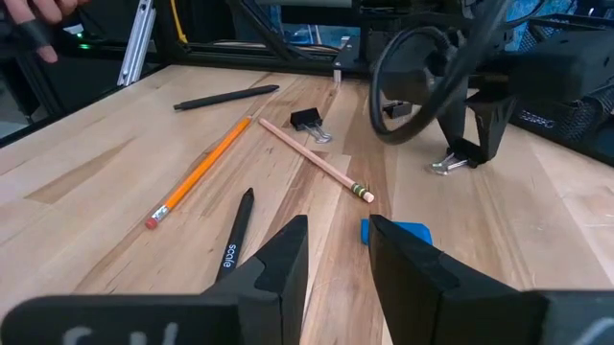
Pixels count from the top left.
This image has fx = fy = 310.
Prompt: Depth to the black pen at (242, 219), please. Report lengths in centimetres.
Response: 23.0 cm

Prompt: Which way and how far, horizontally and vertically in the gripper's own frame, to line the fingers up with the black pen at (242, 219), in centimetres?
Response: Left by 6.3 cm, down by 5.8 cm

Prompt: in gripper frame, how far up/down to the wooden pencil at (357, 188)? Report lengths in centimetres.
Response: Down by 4.6 cm

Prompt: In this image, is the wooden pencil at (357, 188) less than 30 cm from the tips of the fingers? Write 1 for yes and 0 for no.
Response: 1

